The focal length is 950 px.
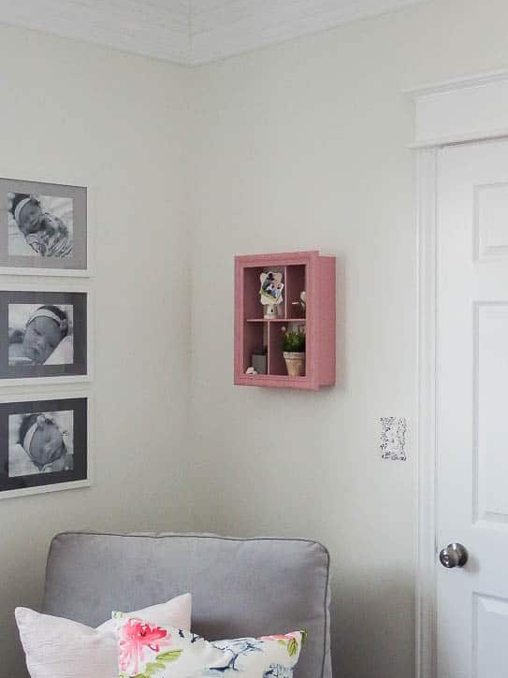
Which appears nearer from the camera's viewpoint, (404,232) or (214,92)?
(404,232)

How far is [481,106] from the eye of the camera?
2.54m

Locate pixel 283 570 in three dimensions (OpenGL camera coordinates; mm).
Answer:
(78, -624, -2546)

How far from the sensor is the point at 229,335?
3.24 metres

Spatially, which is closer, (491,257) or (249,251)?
(491,257)

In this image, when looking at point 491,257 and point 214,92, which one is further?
point 214,92

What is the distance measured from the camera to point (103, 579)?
8.57 ft

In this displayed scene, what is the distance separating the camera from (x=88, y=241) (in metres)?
3.04

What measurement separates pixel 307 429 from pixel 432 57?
3.79 feet

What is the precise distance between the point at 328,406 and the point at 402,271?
19.1 inches

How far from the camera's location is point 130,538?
269cm

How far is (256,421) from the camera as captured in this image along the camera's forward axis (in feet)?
10.3

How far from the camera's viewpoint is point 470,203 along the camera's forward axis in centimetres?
259

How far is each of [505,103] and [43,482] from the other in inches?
67.8

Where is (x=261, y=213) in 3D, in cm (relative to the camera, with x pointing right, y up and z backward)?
(2, 41, -314)

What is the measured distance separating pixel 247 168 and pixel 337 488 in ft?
3.59

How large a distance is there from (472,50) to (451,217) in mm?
441

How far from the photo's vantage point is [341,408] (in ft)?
9.55

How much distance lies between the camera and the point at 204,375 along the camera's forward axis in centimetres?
333

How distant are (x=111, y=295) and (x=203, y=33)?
37.8 inches

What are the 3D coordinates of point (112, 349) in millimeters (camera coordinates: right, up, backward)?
(-466, -34, -3123)
